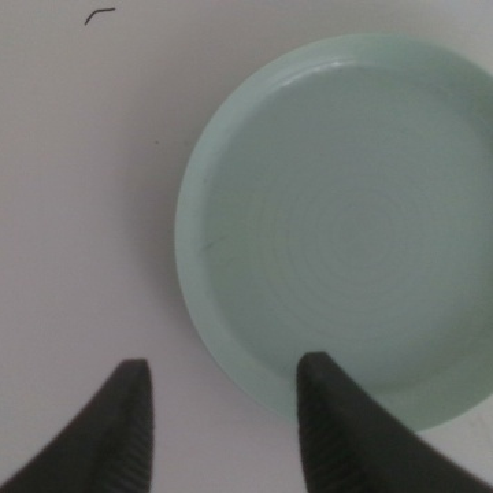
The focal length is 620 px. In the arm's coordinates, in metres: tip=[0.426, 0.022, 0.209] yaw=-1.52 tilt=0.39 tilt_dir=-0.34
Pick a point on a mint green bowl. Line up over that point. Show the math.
Mint green bowl: pixel (373, 225)
Going straight down, the gripper lands at: (163, 310)
Offset right in the image: about 0.104 m
Offset up in the image: about 0.038 m
Image right, in the arm's axes = (cos(yaw), sin(yaw)) = (cos(-1.52), sin(-1.52)) = (0.051, -0.999)
Image up, in the arm's axes = (-sin(yaw), cos(yaw)) = (0.999, 0.051)
Move = offset right * image right + offset up * image up = 0.104 * (0.051, -0.999) + 0.038 * (0.999, 0.051) = (0.043, -0.102) m
Goal = tip + move = (0.426, 0.022) + (0.043, -0.102) = (0.469, -0.080) m
Distance to move = sqrt(0.043^2 + (-0.102)^2) = 0.111 m
Lined up before moving (within 0.02 m)? 0.111 >= 0.02, so no
